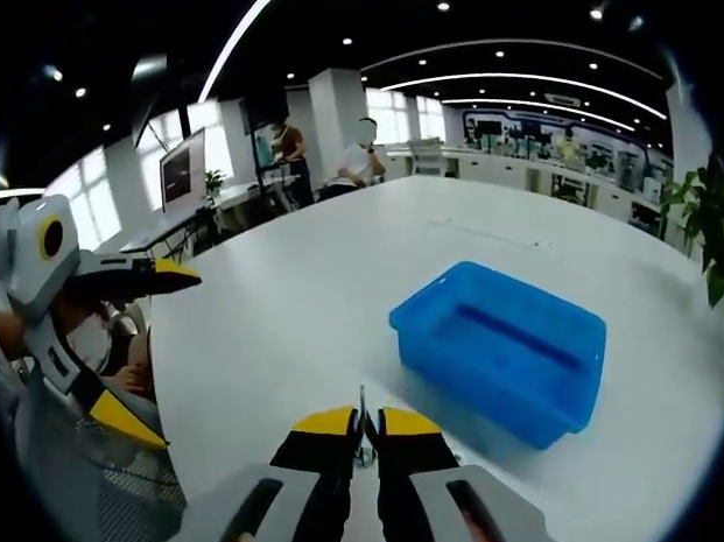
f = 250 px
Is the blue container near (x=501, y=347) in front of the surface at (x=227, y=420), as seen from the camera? No
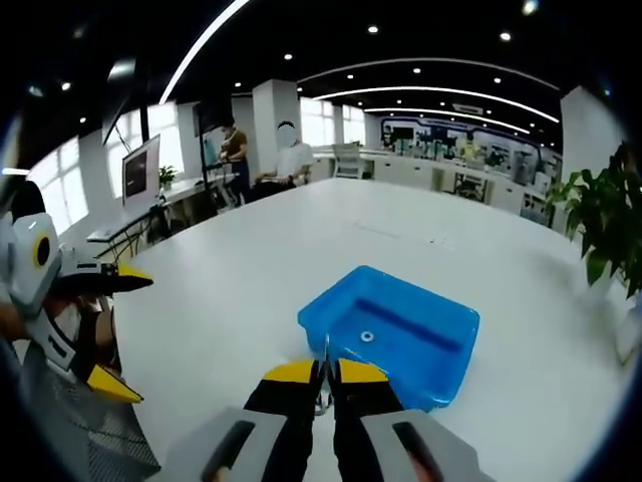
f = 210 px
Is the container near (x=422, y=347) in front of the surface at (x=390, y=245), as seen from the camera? Yes
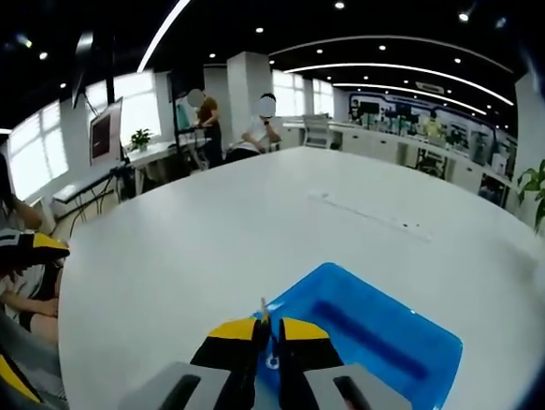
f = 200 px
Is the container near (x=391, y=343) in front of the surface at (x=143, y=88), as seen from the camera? Yes
